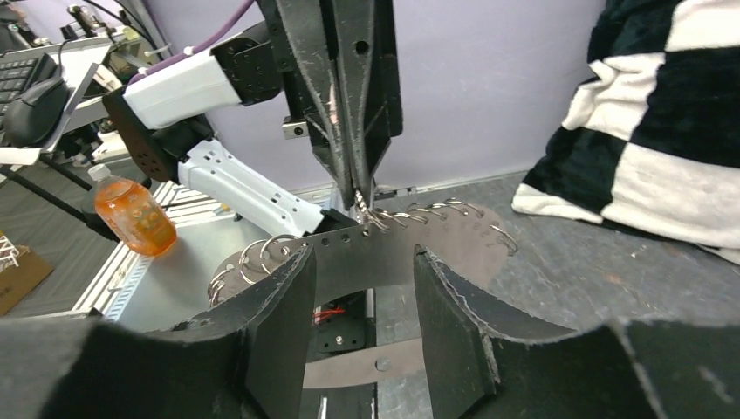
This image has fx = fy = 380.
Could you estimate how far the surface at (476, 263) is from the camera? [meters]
0.190 meters
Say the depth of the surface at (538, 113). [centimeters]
72.9 centimeters
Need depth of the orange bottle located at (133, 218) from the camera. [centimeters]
70.8 centimeters
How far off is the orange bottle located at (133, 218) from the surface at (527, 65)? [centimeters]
78.2 centimeters
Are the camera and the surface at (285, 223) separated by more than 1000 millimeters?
no
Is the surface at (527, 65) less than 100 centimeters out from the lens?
yes
